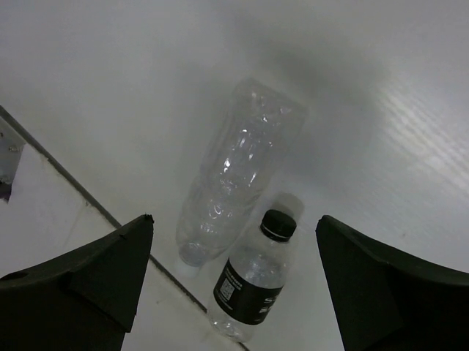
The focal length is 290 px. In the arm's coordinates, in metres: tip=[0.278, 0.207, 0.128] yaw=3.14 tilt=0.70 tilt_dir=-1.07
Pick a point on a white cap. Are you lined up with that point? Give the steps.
White cap: at (186, 270)
Going straight down, the gripper lands at: (291, 166)
Error right in the image ≈ -0.100 m
Error up in the image ≈ -0.112 m
Image right, in the arm's axes = (cos(yaw), sin(yaw)) = (cos(3.14), sin(3.14)) = (-1.000, 0.002)
Image up, in the arm's axes = (-sin(yaw), cos(yaw)) = (-0.002, -1.000)
Move = error right · image right + error up · image up = -0.100 · (-1.000, 0.002) + (-0.112) · (-0.002, -1.000) = (0.100, 0.112) m
New position = tip + move = (0.278, 0.207) + (0.100, 0.112) = (0.378, 0.319) m
Distance to move = √(0.100² + 0.112²) = 0.150 m
Lined up (within 0.02 m)? 0.150 ≥ 0.02, so no
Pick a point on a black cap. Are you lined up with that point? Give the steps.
Black cap: at (277, 226)
Going straight down, the gripper lands at: (291, 166)
Error right in the image ≈ -0.005 m
Error up in the image ≈ -0.050 m
Image right, in the arm's axes = (cos(yaw), sin(yaw)) = (cos(3.14), sin(3.14)) = (-1.000, 0.002)
Image up, in the arm's axes = (-sin(yaw), cos(yaw)) = (-0.002, -1.000)
Move = error right · image right + error up · image up = -0.005 · (-1.000, 0.002) + (-0.050) · (-0.002, -1.000) = (0.005, 0.050) m
New position = tip + move = (0.278, 0.207) + (0.005, 0.050) = (0.283, 0.257) m
Distance to move = √(0.005² + 0.050²) = 0.050 m
Lined up (within 0.02 m)? 0.050 ≥ 0.02, so no
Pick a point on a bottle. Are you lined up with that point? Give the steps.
Bottle: at (253, 277)
Going straight down, the gripper lands at: (291, 166)
Error right in the image ≈ -0.021 m
Error up in the image ≈ -0.094 m
Image right, in the arm's axes = (cos(yaw), sin(yaw)) = (cos(3.14), sin(3.14)) = (-1.000, 0.002)
Image up, in the arm's axes = (-sin(yaw), cos(yaw)) = (-0.002, -1.000)
Move = error right · image right + error up · image up = -0.021 · (-1.000, 0.002) + (-0.094) · (-0.002, -1.000) = (0.021, 0.094) m
New position = tip + move = (0.278, 0.207) + (0.021, 0.094) = (0.299, 0.301) m
Distance to move = √(0.021² + 0.094²) = 0.096 m
Lined up (within 0.02 m)? 0.096 ≥ 0.02, so no
